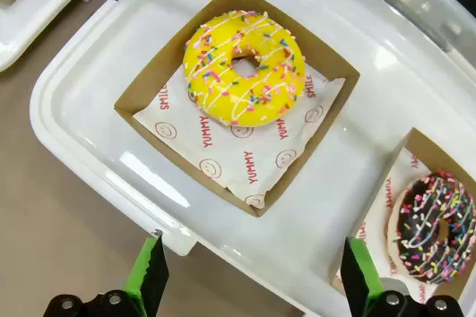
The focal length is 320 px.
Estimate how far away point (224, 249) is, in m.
0.231
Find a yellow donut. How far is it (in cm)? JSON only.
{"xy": [253, 100], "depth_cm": 22.6}
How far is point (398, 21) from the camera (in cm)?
27.9
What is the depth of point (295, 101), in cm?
23.8
